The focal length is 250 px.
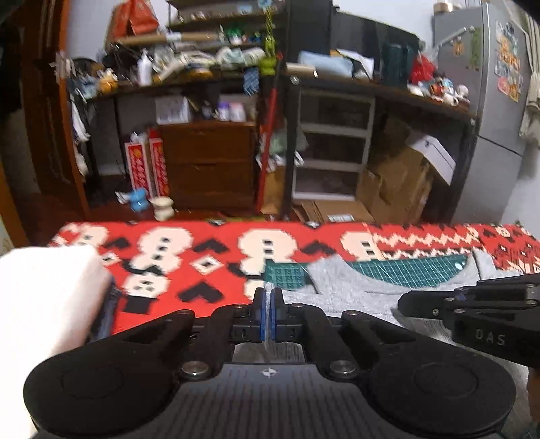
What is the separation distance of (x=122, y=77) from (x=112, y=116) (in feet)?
1.690

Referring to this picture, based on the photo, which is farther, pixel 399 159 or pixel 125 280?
pixel 399 159

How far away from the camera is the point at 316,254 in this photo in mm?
296

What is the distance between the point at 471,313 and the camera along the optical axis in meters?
0.104

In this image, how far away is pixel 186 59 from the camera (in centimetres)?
93.1

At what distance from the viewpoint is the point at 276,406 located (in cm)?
4.7

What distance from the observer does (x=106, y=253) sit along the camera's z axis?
27.3 cm

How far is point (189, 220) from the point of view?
1287 mm

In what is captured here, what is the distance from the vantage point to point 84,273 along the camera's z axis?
0.510 feet

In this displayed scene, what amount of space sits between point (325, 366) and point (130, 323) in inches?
8.01

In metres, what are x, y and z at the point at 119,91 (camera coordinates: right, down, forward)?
(-0.813, -0.776, 1.007)

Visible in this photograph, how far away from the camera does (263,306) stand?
117mm

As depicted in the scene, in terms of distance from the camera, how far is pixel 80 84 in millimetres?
908

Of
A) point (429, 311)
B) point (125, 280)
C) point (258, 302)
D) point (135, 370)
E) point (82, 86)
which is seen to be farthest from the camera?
point (82, 86)

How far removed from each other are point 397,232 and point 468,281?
139mm

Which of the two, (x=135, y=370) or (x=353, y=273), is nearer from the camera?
(x=135, y=370)

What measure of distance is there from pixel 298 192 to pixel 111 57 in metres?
1.449

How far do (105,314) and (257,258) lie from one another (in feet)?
0.569

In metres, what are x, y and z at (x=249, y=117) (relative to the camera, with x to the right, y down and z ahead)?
(-0.100, -0.573, 1.123)

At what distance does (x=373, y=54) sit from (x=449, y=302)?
4.878 ft

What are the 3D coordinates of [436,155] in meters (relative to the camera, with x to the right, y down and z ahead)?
(0.830, -0.399, 1.012)

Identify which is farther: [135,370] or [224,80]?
[224,80]

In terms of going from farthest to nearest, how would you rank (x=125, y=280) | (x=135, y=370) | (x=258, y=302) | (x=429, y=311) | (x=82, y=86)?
1. (x=82, y=86)
2. (x=125, y=280)
3. (x=429, y=311)
4. (x=258, y=302)
5. (x=135, y=370)
